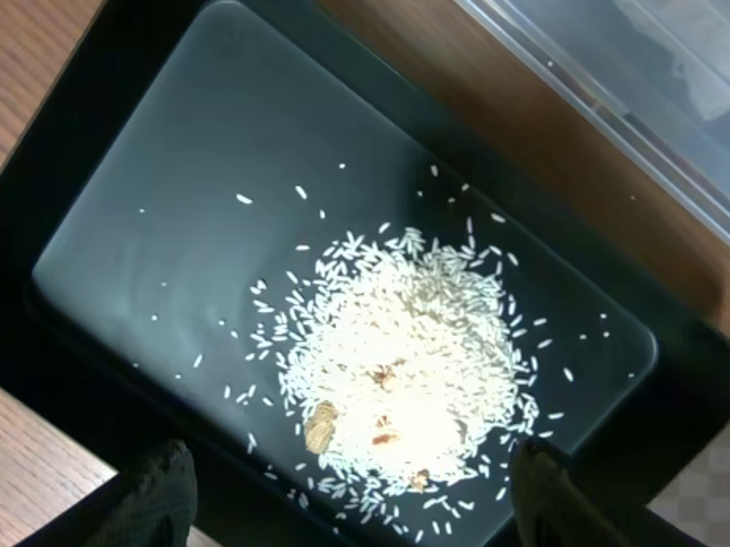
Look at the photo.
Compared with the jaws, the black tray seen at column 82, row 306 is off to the left.
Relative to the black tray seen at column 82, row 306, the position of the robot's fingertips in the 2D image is lower.
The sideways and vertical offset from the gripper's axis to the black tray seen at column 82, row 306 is 4.8 inches to the left and 1.5 inches down.
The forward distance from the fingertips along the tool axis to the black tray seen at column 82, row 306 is 5.3 inches.
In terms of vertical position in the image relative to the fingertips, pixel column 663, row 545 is further down.
